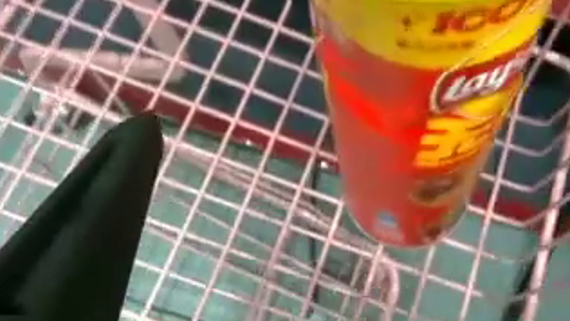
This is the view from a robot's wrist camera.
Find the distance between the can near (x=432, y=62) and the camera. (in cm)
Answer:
15.2 cm
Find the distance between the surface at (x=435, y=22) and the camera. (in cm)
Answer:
13.6 cm
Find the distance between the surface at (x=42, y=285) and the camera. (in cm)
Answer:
9.1 cm
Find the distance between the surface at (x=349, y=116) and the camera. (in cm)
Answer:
20.0 cm
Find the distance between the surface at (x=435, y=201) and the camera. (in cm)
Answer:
24.1 cm
